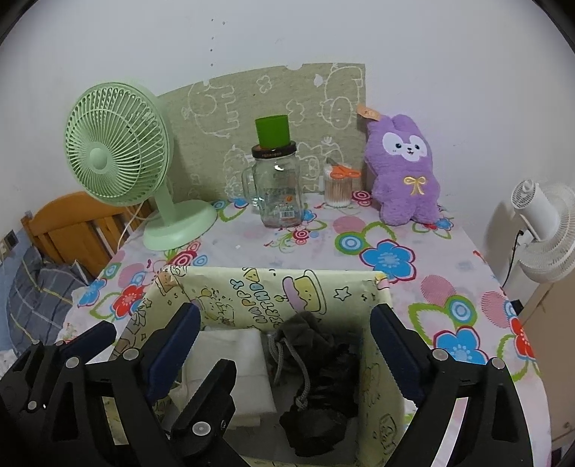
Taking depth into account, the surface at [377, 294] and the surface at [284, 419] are 5 inches apart.
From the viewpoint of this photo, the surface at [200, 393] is 3 inches away.
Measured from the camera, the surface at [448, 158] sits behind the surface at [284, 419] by 12 inches.
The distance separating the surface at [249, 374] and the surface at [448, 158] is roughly 23 inches.
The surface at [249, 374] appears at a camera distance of 6 inches.
